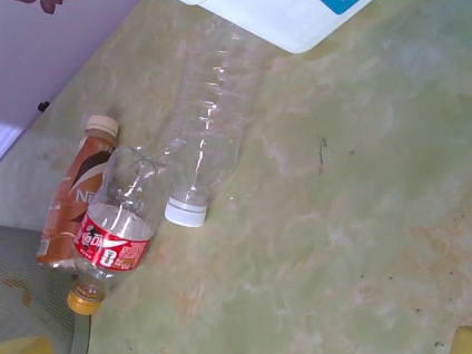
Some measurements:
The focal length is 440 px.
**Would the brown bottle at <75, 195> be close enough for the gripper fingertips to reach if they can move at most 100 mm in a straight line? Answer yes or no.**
no

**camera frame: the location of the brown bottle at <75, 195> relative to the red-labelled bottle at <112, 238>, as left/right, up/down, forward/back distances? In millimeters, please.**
left 55, up 34 and forward 62

